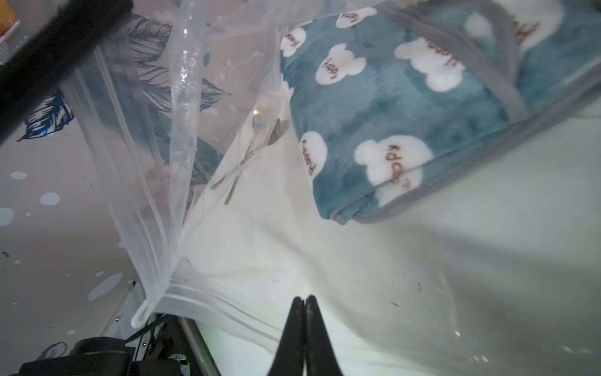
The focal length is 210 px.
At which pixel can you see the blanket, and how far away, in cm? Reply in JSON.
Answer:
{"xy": [384, 107], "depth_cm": 18.7}

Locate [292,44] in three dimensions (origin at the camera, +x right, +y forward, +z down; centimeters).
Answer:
(-1.5, 34.7, -21.7)

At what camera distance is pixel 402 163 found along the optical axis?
16.4 cm

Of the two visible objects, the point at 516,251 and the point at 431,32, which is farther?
the point at 431,32

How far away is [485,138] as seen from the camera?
0.158 metres

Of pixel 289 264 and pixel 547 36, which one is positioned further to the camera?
pixel 289 264

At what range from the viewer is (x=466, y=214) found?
0.181m

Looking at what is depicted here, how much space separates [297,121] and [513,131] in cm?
20.0

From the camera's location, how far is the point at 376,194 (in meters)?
0.183

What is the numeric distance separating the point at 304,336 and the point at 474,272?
0.530 ft

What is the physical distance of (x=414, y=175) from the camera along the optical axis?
0.173m

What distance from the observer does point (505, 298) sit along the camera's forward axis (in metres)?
0.148

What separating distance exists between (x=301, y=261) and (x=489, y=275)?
0.566ft

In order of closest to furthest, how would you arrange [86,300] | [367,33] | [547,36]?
1. [547,36]
2. [367,33]
3. [86,300]

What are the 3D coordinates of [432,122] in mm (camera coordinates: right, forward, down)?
(100, 160, -45)

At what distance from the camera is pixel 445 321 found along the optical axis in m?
0.160

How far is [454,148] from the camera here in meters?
0.153

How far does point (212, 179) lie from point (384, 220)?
1.323 feet
